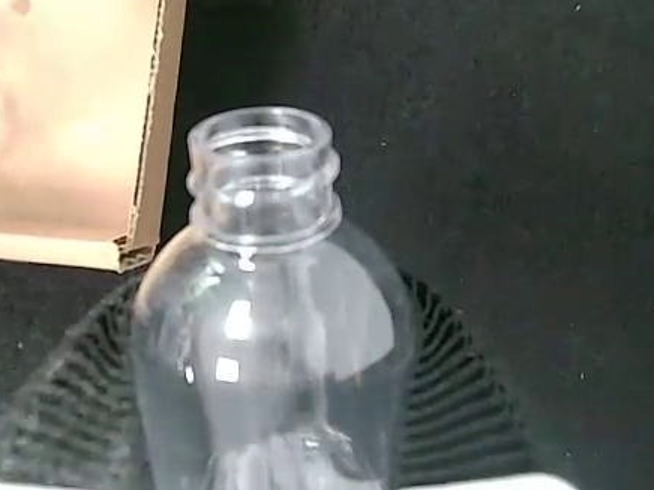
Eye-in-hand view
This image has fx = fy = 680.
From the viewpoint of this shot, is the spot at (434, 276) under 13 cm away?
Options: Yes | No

No

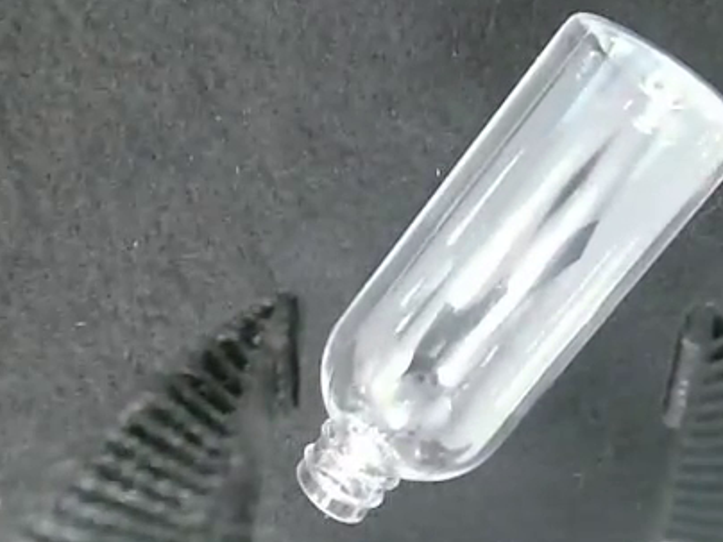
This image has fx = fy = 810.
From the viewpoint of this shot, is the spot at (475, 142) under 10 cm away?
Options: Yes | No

No

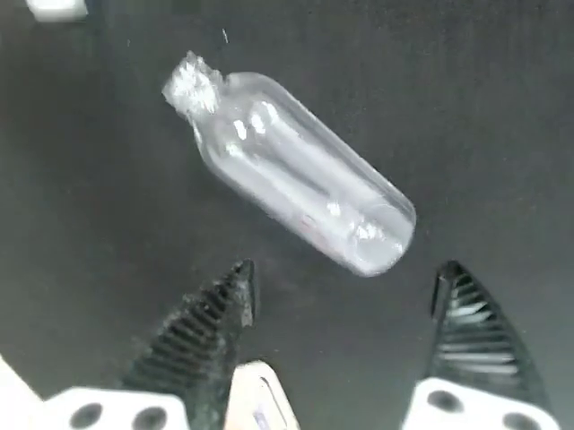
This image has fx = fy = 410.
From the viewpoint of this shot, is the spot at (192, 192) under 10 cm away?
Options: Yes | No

No

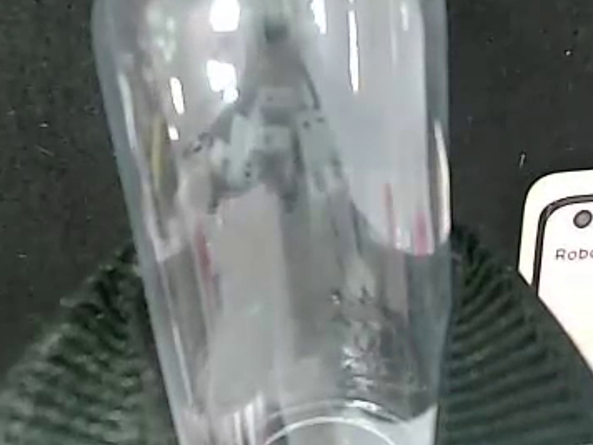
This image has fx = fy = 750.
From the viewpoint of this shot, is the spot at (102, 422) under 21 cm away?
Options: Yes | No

Yes

